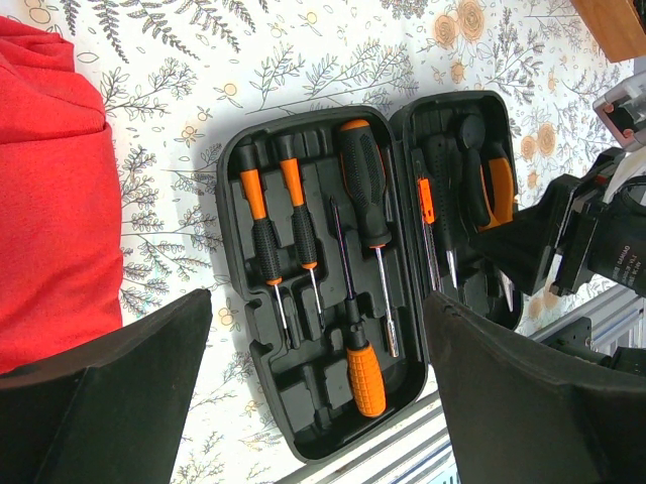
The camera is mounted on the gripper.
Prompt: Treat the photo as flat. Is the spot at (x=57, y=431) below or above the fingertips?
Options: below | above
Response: below

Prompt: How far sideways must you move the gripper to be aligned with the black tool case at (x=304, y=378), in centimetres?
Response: left 1.2 cm

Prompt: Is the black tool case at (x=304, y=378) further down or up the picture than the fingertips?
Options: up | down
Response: down

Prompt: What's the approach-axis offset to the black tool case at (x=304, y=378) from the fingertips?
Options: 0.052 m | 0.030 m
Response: 0.030 m

